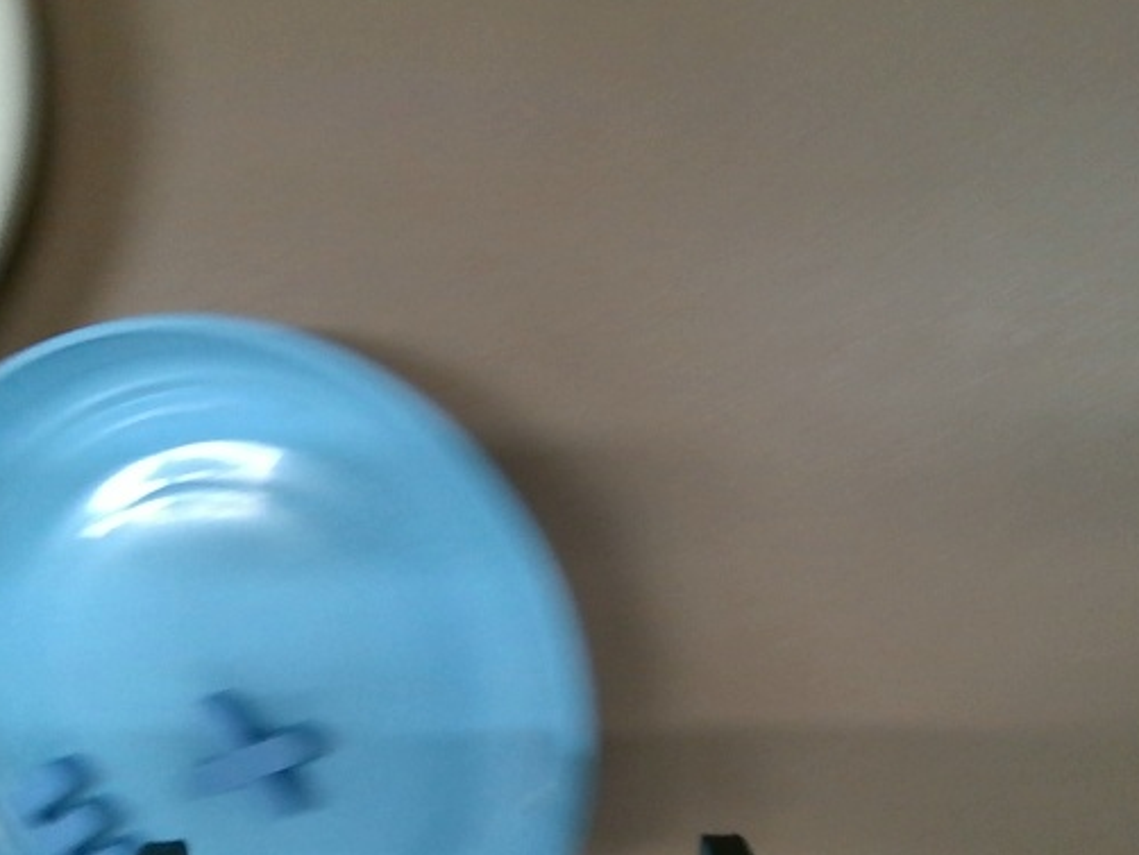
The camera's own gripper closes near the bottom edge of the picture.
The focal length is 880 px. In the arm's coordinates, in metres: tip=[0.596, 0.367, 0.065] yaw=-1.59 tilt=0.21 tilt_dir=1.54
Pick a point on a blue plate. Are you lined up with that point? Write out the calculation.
Blue plate: pixel (191, 583)
Going straight down, the gripper lands at: (514, 735)
Offset right in the image ≈ -0.089 m
Offset up in the image ≈ 0.038 m
Image right, in the arm's axes = (cos(yaw), sin(yaw)) = (cos(-1.59), sin(-1.59)) = (-0.019, -1.000)
Image up, in the arm's axes = (-sin(yaw), cos(yaw)) = (1.000, -0.019)
Move = offset right * image right + offset up * image up = -0.089 * (-0.019, -1.000) + 0.038 * (1.000, -0.019) = (0.040, 0.088) m
Target = tip + move = (0.596, 0.367) + (0.040, 0.088) = (0.636, 0.455) m
Distance to move = sqrt(0.040^2 + 0.088^2) = 0.097 m
Lined up (within 0.02 m)? 0.097 >= 0.02, so no
